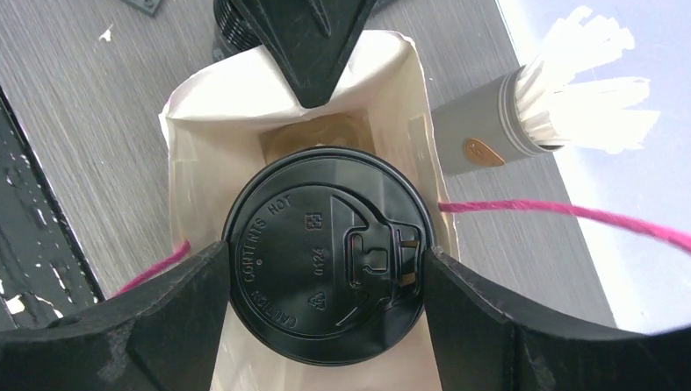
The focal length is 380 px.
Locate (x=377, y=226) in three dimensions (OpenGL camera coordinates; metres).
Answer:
(0.012, -0.012, -0.144)

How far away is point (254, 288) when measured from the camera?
0.466 feet

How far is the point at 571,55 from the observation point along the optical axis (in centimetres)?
38.6

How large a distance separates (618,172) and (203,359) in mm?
736

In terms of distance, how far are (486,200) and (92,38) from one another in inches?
21.55

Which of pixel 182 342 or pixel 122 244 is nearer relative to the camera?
pixel 182 342

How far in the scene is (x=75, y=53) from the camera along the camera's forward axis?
0.36m

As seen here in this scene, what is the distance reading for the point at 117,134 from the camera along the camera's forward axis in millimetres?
367

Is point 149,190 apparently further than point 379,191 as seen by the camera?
Yes

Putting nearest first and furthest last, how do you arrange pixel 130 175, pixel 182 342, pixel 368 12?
1. pixel 182 342
2. pixel 368 12
3. pixel 130 175

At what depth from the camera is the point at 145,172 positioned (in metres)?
0.38

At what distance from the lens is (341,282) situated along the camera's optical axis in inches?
5.61

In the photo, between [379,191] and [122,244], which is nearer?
[379,191]

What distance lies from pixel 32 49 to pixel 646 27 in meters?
0.75

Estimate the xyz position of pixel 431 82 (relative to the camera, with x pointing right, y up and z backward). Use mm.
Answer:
(128, 168, -573)

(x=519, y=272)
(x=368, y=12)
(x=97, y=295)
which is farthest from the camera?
(x=519, y=272)

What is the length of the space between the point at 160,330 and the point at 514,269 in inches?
24.15

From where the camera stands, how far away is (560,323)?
71 millimetres

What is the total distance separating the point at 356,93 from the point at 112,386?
0.15m

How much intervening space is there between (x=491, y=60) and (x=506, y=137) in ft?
0.89

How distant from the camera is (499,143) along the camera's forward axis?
0.45 meters

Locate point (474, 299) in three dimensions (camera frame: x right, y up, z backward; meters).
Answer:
(0.031, -0.025, -0.092)

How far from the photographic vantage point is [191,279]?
0.10 m
